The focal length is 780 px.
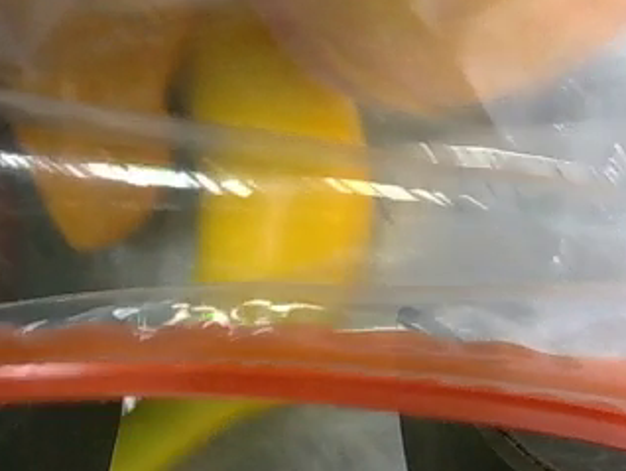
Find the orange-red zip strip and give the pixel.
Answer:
[231,363]

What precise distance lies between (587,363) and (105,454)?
100 mm

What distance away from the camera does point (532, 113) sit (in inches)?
6.83

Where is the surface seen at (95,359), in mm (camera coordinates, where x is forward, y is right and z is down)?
(125, -35, 20)

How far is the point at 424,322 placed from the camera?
16.5 cm

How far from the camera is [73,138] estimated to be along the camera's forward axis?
16.1 cm

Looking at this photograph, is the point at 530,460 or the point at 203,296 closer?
the point at 530,460

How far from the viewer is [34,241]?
0.533ft

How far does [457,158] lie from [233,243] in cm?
5.3

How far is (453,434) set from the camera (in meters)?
0.099

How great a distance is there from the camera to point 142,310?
0.159 metres

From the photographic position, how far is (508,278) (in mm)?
168

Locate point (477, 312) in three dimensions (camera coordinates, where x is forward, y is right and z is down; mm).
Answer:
(166, 35, 16)

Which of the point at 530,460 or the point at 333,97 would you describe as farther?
the point at 333,97

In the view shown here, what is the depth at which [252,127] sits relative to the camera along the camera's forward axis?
160 millimetres

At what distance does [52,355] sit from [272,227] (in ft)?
0.187

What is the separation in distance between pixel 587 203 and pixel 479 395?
84 mm
